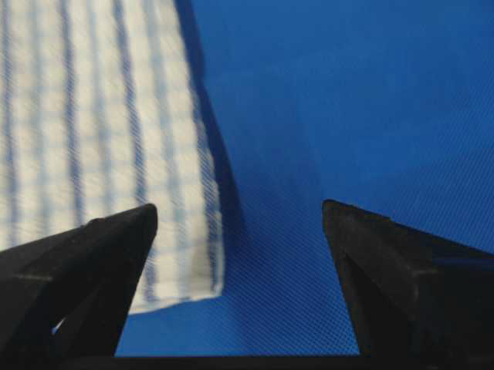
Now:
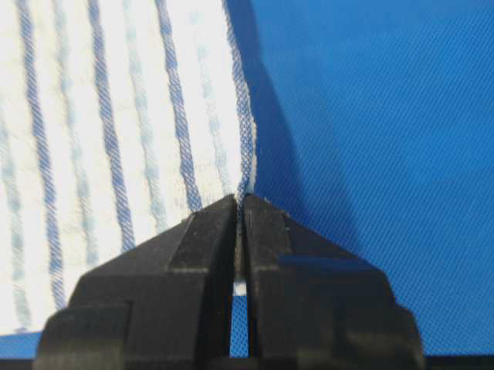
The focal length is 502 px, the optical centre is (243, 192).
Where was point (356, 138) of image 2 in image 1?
[310, 142]
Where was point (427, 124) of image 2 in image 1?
[374, 128]
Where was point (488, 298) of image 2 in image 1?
hidden
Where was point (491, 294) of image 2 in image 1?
hidden
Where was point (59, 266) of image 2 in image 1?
hidden
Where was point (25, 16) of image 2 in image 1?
[8, 40]
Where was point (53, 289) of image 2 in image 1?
hidden
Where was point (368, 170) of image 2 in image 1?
[321, 171]
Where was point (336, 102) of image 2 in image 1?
[292, 111]
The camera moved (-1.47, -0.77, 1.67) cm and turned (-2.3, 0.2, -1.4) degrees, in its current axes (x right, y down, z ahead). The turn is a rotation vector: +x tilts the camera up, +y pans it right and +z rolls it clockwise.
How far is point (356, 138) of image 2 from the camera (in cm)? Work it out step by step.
Match in image 1: (310, 142)
Lens distortion: small
Without the rotation = (310, 142) rotated by (2.3, -0.2, 1.4) degrees = (310, 123)
Disparity in x = 310 − 356 = -46 px
Pixels from centre = 310 − 243 = 67 px
Depth = (focal length × move right − pixels from centre × move ahead) / disparity = (502 × (-1.47) − 67 × 1.67) / (-46) = (-737.94 − 111.89) / (-46) = -849.83 / (-46) = 18.5 cm
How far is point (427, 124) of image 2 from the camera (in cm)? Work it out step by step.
Match in image 1: (374, 128)
Lens distortion: small
Without the rotation = (374, 128) rotated by (2.3, -0.2, 1.4) degrees = (375, 111)
Disparity in x = 375 − 427 = -52 px
Pixels from centre = 375 − 243 = 132 px
Depth = (focal length × move right − pixels from centre × move ahead) / disparity = (502 × (-1.47) − 132 × 1.67) / (-52) = (-737.94 − 220.44) / (-52) = -958.38 / (-52) = 18.4 cm
